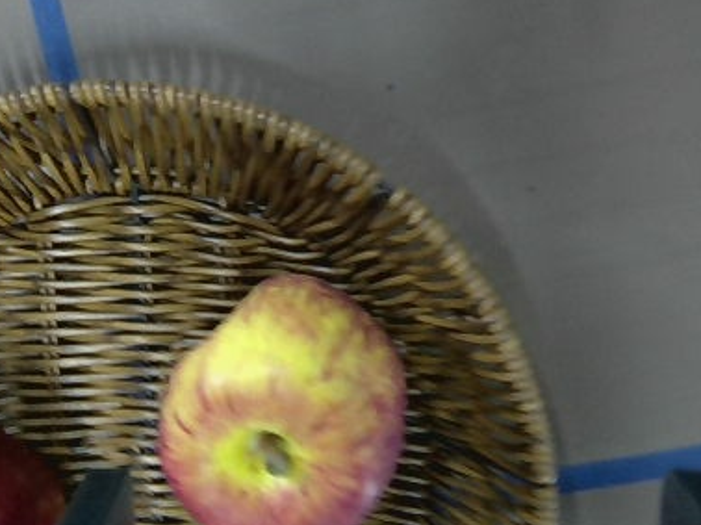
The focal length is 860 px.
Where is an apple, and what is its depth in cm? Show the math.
Pixel: (284, 414)
Opposite edges: (193, 517), (383, 332)
Size in the image = sqrt((383 - 193)^2 + (517 - 332)^2) = 265 px
Real size ≈ 7.0 cm
Depth = focal length * real size / size in the image = 860 * 7.0 / 265 = 22.7 cm
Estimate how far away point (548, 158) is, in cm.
27.2
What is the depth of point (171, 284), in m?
0.281
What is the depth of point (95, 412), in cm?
29.0
